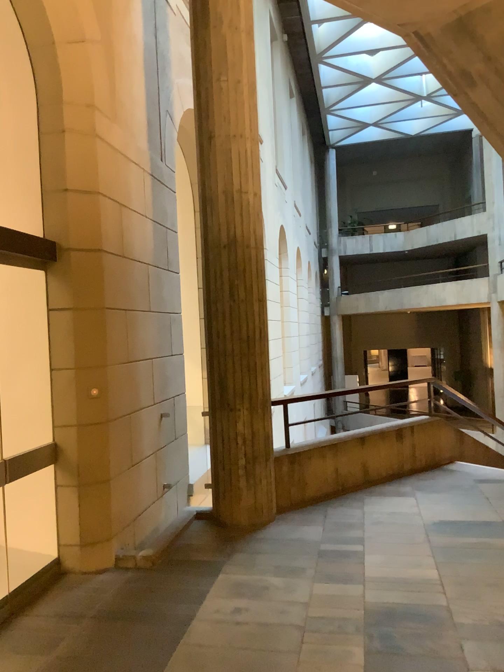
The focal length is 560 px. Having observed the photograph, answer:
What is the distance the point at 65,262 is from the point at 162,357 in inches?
51.8

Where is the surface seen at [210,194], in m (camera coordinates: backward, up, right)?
(-4.38, 1.06, -0.32)

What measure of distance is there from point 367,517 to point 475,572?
3.72 ft

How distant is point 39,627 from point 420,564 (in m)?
2.28

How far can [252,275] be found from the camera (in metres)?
4.43

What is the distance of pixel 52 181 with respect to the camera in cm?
368

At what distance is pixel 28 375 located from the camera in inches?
153

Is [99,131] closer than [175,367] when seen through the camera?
Yes

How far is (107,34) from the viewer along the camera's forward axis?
391 centimetres

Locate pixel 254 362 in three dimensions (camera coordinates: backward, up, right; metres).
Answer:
(-4.43, -0.27, 0.03)

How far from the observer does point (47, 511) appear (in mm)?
3729

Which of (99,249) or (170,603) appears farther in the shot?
(99,249)

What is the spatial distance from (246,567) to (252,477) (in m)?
0.87

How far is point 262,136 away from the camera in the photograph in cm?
466

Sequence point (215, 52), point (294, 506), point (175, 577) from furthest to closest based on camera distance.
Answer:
point (294, 506), point (215, 52), point (175, 577)

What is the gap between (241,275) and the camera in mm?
4383

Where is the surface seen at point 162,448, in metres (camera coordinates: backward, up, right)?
(-4.64, -1.00, -0.73)

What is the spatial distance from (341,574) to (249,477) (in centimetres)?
116

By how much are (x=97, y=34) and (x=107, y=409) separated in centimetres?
252

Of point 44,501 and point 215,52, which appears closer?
point 44,501

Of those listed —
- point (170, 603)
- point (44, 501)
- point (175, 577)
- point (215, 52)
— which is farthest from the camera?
point (215, 52)

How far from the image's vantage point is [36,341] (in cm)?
392

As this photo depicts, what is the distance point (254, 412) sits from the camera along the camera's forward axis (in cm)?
442
